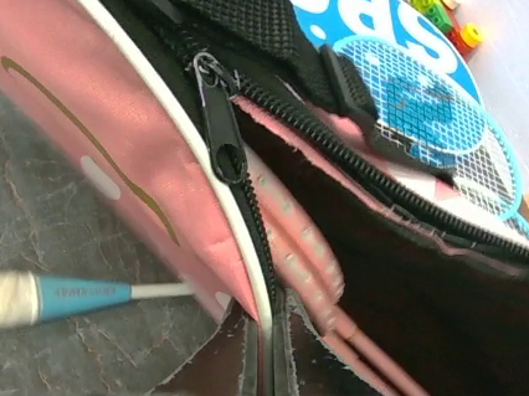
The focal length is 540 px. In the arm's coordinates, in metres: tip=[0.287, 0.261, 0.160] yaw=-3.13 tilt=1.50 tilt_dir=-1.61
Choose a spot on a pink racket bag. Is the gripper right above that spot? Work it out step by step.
Pink racket bag: pixel (220, 126)
Where the gripper would land: (268, 299)
Gap right in the image ≈ -0.034 m
Gap up in the image ≈ 0.019 m
Image right, in the arm's axes = (cos(yaw), sin(yaw)) = (cos(-3.13), sin(-3.13)) = (-1.000, -0.012)
Image up, in the arm's axes = (-sin(yaw), cos(yaw)) = (0.012, -1.000)
Move = gap right * image right + gap up * image up = -0.034 * (-1.000, -0.012) + 0.019 * (0.012, -1.000) = (0.034, -0.019) m
Goal = tip + move = (0.287, 0.261) + (0.034, -0.019) = (0.321, 0.242) m
Length of the move = sqrt(0.034^2 + (-0.019)^2) = 0.039 m
Lined up (within 0.02 m)? 0.039 >= 0.02, so no
